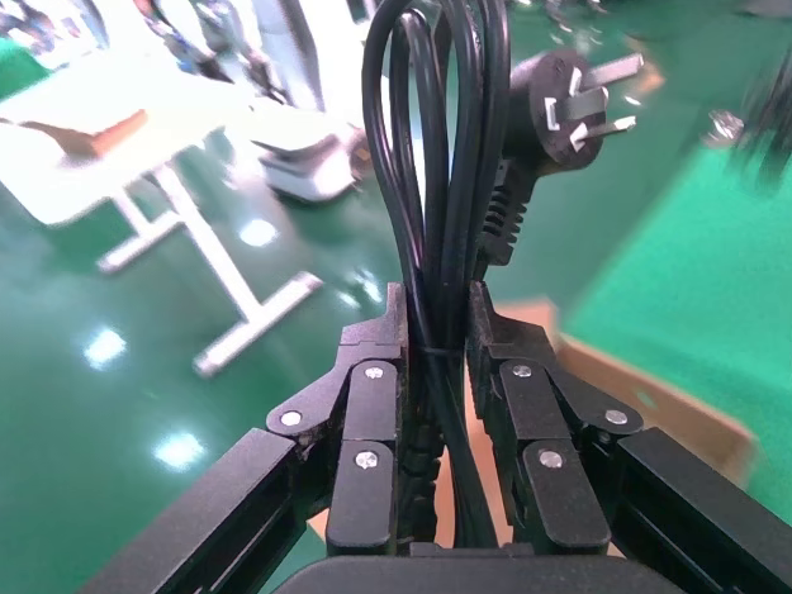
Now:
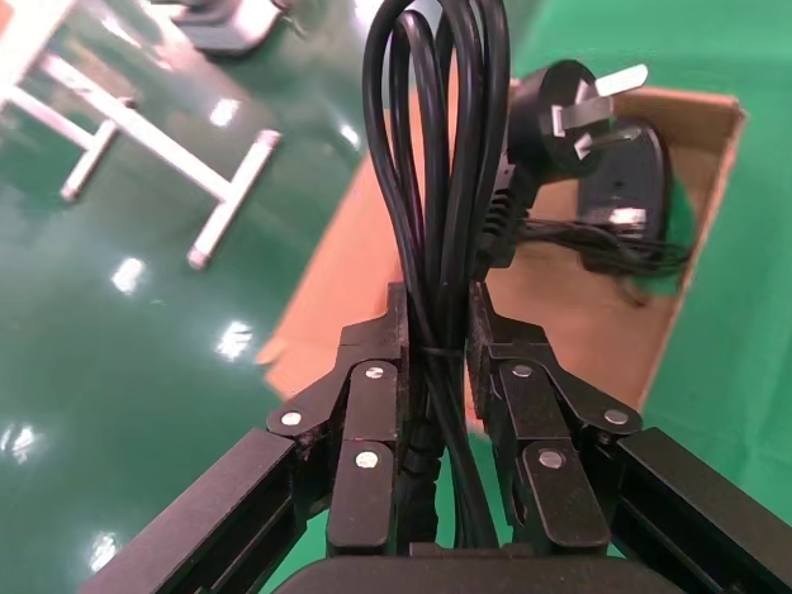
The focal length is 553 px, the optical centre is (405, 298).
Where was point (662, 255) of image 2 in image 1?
hidden
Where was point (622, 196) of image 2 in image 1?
hidden
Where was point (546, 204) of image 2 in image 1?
hidden
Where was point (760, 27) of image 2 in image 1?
[785, 335]
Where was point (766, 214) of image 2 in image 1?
[770, 480]
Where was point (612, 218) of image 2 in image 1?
hidden
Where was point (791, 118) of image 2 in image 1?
out of view
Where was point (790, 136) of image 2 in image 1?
out of view
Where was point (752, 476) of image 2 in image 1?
out of view
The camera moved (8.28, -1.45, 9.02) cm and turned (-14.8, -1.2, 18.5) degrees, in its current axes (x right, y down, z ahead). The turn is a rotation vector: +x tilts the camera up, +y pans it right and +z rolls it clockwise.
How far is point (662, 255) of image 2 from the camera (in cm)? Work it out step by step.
In image 1: hidden, so can't triangulate
Estimated depth ≈ 33.8 cm
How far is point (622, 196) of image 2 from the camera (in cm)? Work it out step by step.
In image 1: hidden, so can't triangulate
Estimated depth ≈ 34.4 cm
